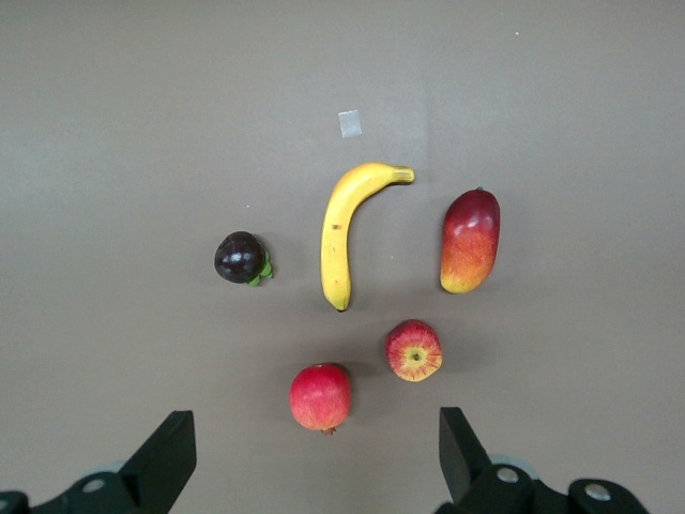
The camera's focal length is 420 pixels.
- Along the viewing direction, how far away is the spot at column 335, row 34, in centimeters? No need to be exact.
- 49 centimeters
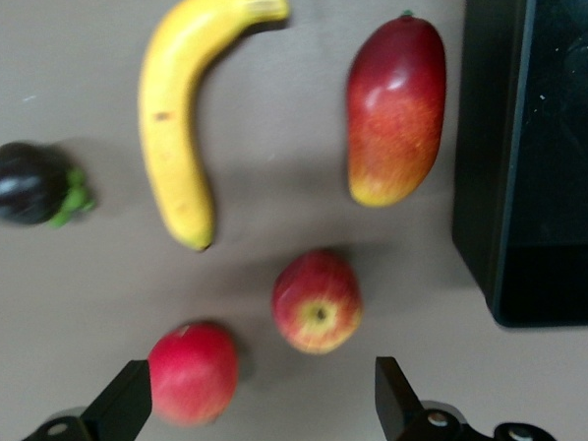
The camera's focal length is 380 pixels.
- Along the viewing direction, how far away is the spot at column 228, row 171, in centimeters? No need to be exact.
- 30 centimeters
